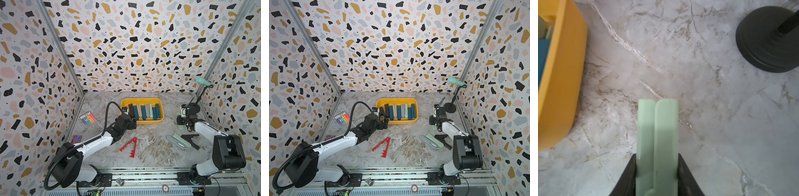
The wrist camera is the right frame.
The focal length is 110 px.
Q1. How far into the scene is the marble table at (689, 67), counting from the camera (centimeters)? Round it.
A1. 19

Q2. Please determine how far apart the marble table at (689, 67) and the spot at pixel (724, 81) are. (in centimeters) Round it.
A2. 6

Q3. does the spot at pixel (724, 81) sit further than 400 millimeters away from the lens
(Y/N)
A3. N

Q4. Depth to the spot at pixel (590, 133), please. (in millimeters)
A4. 159

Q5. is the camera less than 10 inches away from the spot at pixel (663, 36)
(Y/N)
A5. Y

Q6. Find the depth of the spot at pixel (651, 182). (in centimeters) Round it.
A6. 8

